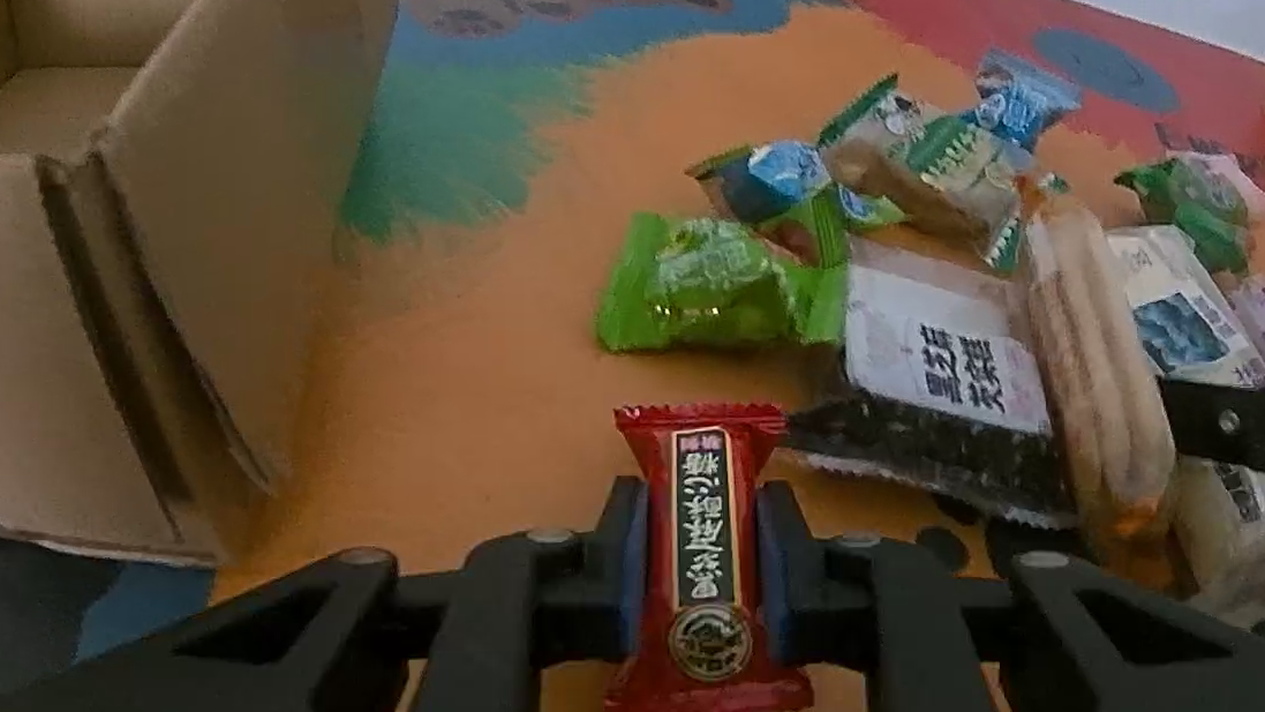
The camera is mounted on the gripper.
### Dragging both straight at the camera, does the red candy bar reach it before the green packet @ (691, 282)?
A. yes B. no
A

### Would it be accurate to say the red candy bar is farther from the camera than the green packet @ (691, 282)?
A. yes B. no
B

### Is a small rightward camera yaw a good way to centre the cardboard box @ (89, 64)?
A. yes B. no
B

